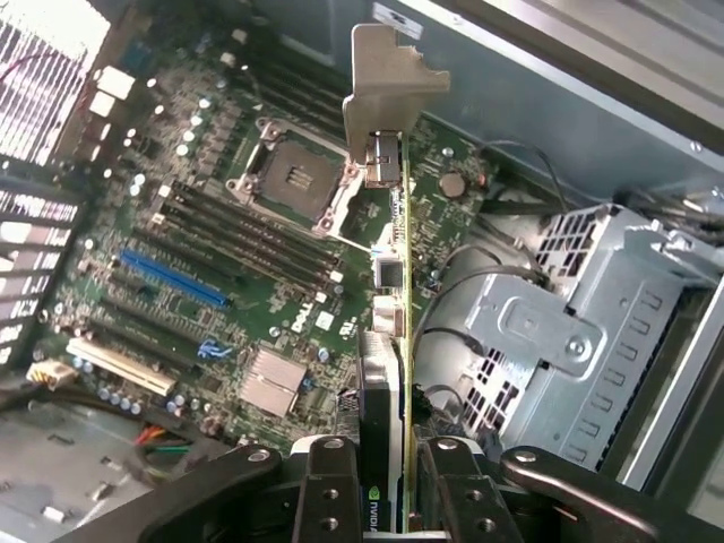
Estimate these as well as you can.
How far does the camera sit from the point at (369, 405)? About 12.8 centimeters.
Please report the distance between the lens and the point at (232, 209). About 35.8 centimeters.
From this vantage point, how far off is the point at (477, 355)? About 38.4 centimeters.
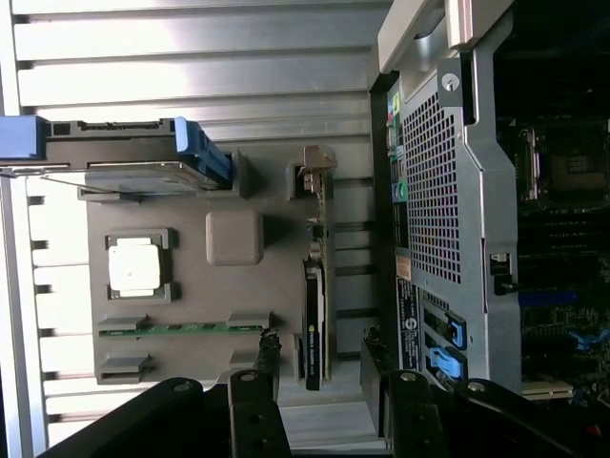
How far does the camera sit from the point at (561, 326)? About 33.3 centimeters.
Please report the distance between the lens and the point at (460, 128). About 19.1 centimeters.
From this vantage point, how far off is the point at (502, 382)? About 17.6 centimeters.
